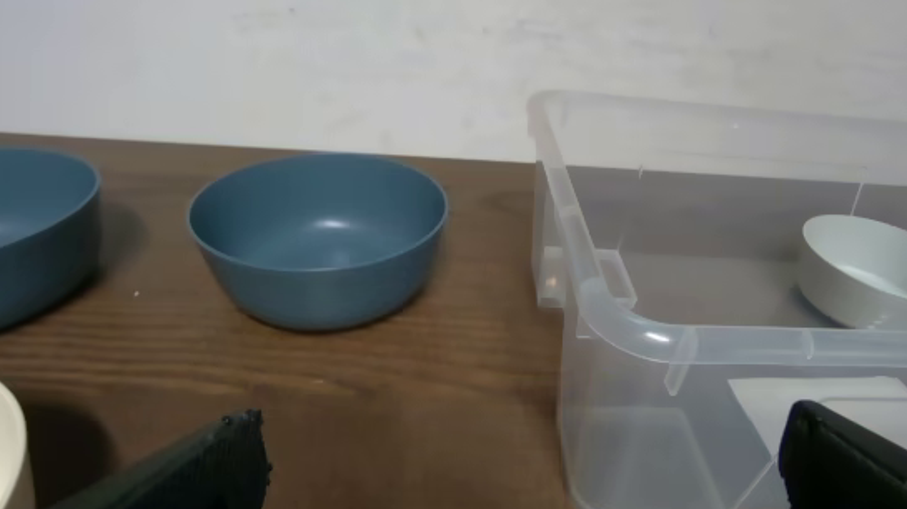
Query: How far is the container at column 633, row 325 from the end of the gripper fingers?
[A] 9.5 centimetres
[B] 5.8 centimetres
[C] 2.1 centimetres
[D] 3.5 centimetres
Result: A
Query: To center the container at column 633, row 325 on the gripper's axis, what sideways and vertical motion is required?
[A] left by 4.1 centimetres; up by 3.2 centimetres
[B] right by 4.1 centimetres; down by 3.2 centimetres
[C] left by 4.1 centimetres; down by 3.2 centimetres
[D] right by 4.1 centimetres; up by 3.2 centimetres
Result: B
